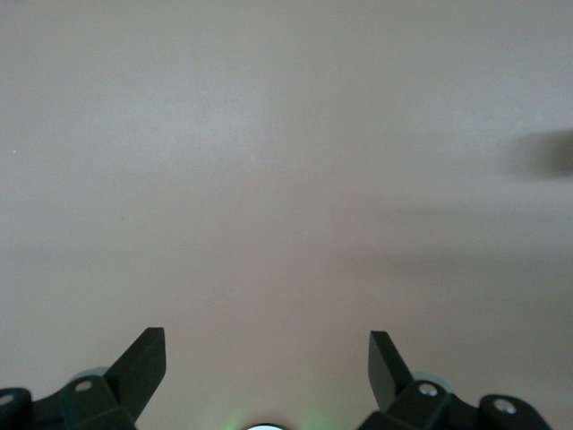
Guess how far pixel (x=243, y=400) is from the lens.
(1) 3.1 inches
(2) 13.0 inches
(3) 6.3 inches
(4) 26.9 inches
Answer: 4
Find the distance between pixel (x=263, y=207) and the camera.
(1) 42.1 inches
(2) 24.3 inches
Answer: 2
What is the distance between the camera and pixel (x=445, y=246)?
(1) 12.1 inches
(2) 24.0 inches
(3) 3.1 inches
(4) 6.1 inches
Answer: 2
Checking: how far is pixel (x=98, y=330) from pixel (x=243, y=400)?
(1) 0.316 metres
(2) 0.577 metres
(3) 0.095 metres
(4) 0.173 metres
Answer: 1
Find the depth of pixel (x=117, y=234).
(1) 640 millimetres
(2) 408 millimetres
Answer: 1
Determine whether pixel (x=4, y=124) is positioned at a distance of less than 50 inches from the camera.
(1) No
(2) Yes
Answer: 2
